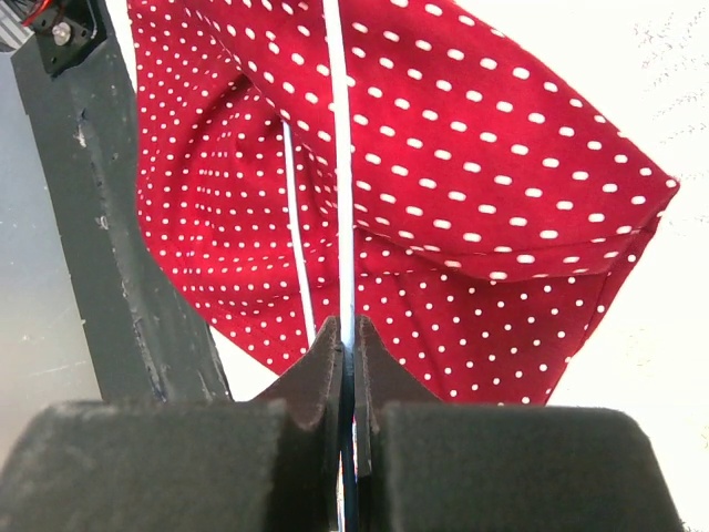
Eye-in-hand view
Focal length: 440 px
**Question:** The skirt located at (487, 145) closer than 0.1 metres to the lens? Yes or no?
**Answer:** no

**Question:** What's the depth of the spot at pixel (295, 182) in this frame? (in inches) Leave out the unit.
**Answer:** 10.5

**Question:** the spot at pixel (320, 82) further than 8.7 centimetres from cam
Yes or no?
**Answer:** yes

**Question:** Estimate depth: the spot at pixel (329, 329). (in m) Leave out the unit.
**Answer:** 0.127

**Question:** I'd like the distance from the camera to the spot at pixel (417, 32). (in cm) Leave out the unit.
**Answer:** 17.9

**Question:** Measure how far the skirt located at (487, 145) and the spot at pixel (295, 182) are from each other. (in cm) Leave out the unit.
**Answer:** 12.8

